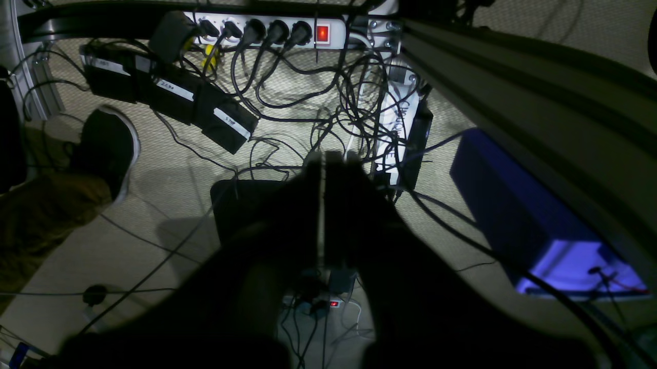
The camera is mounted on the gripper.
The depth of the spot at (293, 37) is 55.0 cm.
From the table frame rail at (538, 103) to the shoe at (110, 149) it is 94.2 cm.
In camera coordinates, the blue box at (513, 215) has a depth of 15.9 cm.
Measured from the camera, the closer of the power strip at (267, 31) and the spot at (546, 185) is the spot at (546, 185).
